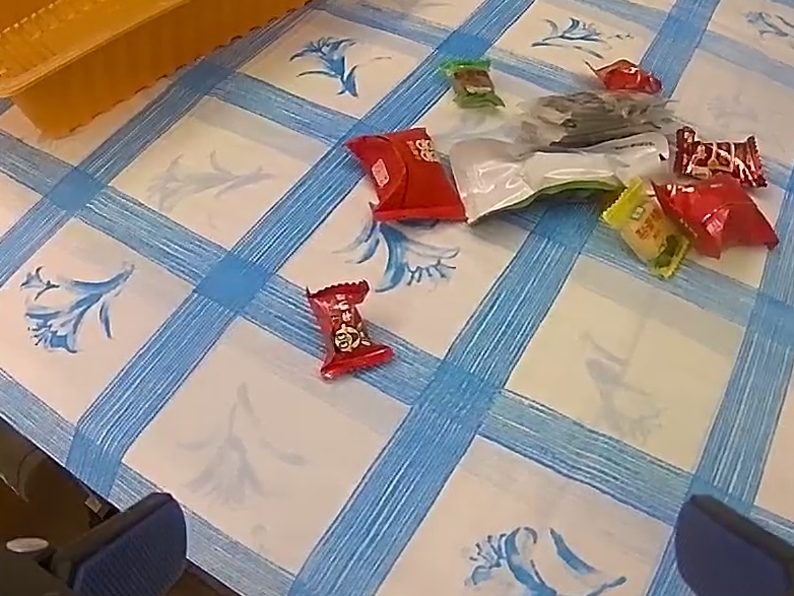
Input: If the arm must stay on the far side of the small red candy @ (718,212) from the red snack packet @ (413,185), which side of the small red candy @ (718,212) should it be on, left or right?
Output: right
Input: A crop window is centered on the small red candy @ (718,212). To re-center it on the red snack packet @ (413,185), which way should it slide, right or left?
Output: left
